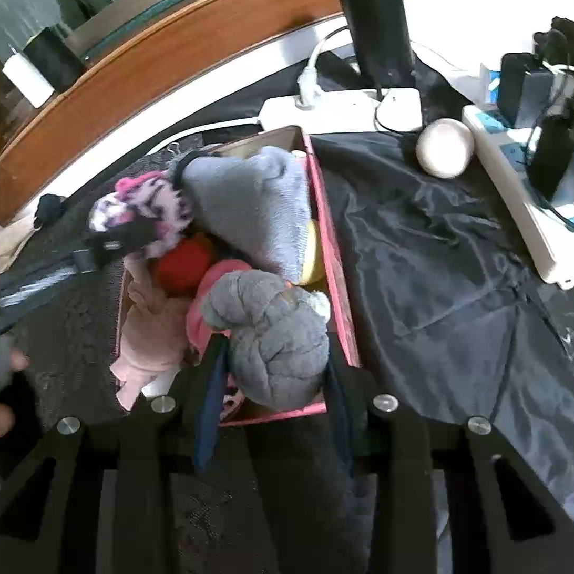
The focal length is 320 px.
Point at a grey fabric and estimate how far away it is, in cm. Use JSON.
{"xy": [279, 341], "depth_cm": 10.0}
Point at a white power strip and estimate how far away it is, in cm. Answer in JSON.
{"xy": [338, 111], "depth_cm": 31.5}
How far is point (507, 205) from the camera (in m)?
0.220
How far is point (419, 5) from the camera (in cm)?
37.9
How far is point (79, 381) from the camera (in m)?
0.305
